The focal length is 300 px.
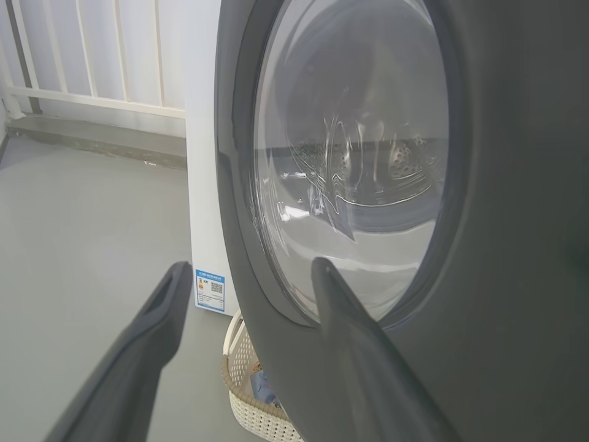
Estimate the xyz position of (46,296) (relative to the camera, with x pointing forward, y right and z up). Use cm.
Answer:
(62.8, -55.6, -17.3)

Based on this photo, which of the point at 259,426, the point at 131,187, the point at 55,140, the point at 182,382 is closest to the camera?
the point at 259,426

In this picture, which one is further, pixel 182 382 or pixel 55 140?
pixel 55 140

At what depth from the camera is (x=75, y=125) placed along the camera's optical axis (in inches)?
52.83

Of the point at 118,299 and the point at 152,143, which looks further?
the point at 152,143

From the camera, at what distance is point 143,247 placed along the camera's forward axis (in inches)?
32.49

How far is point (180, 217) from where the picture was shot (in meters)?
0.972

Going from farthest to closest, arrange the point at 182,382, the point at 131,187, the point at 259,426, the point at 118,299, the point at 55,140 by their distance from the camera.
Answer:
the point at 55,140 > the point at 131,187 > the point at 118,299 > the point at 182,382 > the point at 259,426

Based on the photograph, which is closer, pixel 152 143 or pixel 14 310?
pixel 14 310

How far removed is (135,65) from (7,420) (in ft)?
3.885

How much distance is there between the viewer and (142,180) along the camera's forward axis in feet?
3.801

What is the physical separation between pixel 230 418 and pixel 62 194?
38.05 inches

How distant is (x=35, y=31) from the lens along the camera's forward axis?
3.598 feet

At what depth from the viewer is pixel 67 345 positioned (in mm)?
545

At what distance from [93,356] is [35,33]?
4.470 feet

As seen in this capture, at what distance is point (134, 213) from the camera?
96.2cm

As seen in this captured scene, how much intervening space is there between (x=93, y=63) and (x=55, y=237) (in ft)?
2.603

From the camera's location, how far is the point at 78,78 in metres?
1.188

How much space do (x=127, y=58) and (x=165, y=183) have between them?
52.0 cm

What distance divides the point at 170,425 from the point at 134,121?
1.287 metres

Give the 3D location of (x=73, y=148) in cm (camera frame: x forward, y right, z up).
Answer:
(132.4, -104.0, 34.3)

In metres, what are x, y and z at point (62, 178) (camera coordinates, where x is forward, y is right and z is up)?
(1.078, -0.894, 0.161)

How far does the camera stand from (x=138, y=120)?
132.6cm
